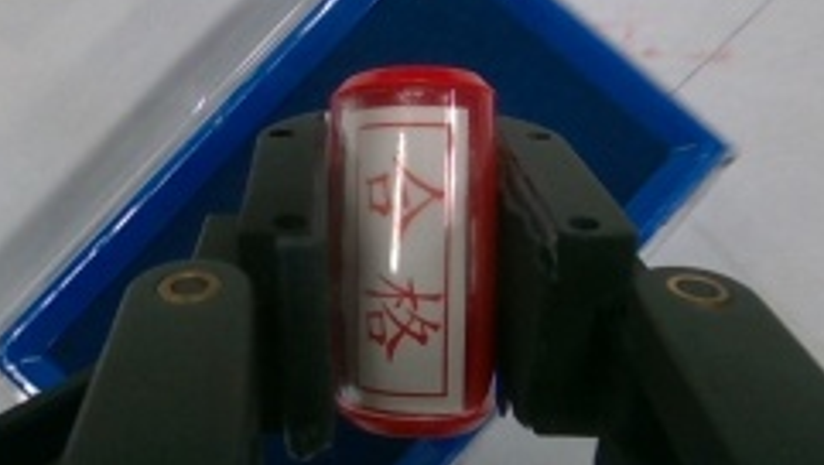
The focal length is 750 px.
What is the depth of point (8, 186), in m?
0.166
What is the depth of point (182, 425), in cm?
6.1
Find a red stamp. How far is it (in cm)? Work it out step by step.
Location: (408, 264)
Edges: (412, 66), (412, 435)
Size in the image = 435 − 66 = 369 px
True size ≈ 4.8 cm
Distance from the camera = focal length × true size ÷ size in the image = 750 × 4.8 ÷ 369 = 9.8 cm
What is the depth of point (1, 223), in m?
0.166
